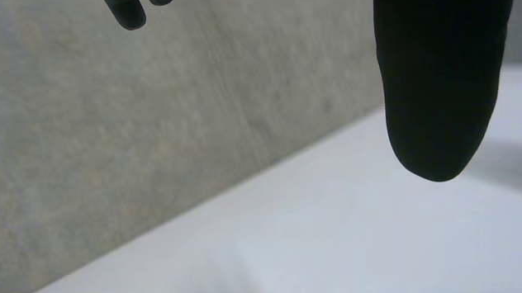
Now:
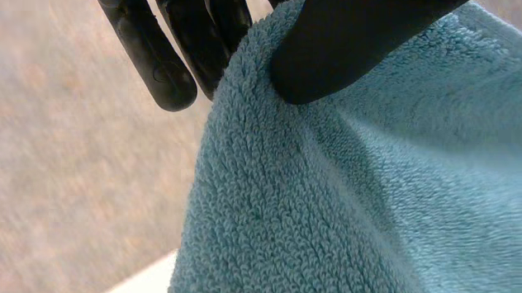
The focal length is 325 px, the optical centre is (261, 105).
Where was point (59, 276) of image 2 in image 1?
[53, 238]
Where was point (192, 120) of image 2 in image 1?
[195, 89]
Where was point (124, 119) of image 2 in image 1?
[123, 83]
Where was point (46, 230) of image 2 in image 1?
[40, 192]
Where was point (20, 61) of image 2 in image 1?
[13, 14]
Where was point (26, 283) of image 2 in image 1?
[19, 243]
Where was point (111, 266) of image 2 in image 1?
[107, 231]
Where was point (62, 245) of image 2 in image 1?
[56, 208]
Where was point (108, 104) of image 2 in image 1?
[107, 66]
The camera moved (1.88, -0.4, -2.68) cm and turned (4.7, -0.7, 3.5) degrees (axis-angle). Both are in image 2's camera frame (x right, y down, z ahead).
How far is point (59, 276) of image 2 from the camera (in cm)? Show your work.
Same point in image 1: (53, 238)
Lens distortion: small
Corrected for the turn = (53, 238) rotated by (-4.7, 0.7, -3.5) degrees = (60, 282)
Shift in y = 282 - 276 = 6 px, too small to triangulate
Depth ≈ 61.5 cm
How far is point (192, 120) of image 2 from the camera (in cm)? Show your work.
Same point in image 1: (195, 89)
Lens distortion: small
Corrected for the turn = (195, 89) rotated by (-4.7, 0.7, -3.5) degrees = (199, 120)
Shift in x = 199 - 192 = 7 px, too small to triangulate
Depth ≈ 71.0 cm
